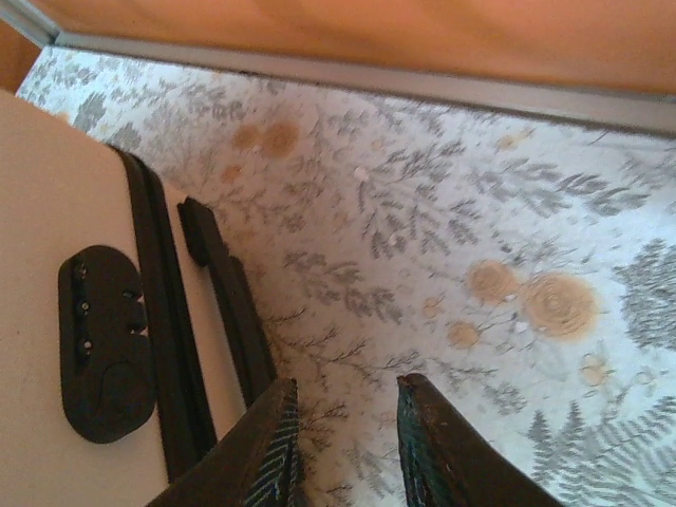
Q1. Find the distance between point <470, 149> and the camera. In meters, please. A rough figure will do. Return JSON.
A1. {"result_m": 0.30}

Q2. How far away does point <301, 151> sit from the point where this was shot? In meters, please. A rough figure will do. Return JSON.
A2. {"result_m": 0.36}

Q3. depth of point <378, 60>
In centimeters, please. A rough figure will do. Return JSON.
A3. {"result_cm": 36}

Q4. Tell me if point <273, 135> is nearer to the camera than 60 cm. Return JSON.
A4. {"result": true}

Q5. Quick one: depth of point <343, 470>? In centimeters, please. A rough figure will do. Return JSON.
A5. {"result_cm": 26}

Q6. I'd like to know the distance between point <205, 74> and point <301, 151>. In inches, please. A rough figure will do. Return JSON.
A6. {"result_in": 7}

